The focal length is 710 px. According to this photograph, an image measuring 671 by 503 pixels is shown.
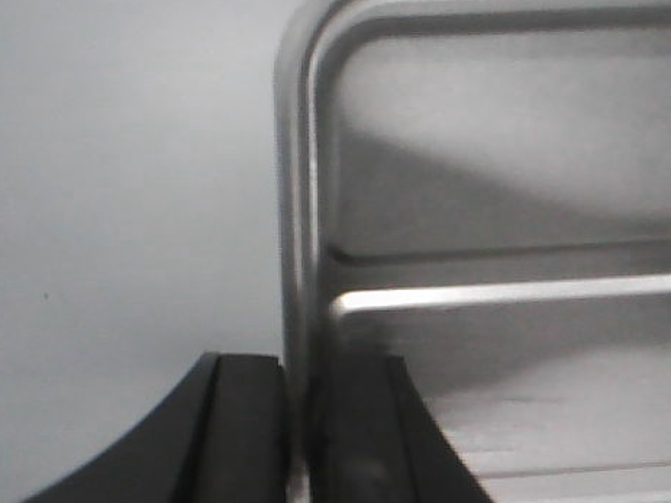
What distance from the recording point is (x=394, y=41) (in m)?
0.12

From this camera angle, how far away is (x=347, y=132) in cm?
12.7

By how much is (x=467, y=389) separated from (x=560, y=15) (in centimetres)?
7.1

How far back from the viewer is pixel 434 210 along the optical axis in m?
0.13

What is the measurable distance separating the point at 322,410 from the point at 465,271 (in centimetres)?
4.7

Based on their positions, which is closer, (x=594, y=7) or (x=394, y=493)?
(x=394, y=493)

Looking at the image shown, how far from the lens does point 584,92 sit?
132 mm

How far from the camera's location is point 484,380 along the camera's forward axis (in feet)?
0.46

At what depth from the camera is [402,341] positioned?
0.442 feet

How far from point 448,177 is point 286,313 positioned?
0.04 meters

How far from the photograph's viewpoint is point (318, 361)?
0.399 ft

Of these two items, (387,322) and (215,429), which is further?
(387,322)

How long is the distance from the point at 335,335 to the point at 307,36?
54 mm

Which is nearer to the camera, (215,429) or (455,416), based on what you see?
(215,429)

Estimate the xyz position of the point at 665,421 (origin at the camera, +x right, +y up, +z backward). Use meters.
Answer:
(0.066, -0.034, -0.149)

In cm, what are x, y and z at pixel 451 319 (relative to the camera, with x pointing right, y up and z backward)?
(2.2, -1.3, -13.7)

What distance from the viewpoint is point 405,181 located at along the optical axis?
0.427 ft

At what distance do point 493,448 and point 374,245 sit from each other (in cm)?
5.1

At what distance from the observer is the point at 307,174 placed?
0.403 feet

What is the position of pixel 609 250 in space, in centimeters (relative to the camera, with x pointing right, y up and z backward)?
(5.1, 0.0, -13.9)

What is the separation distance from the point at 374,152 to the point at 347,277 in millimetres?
23
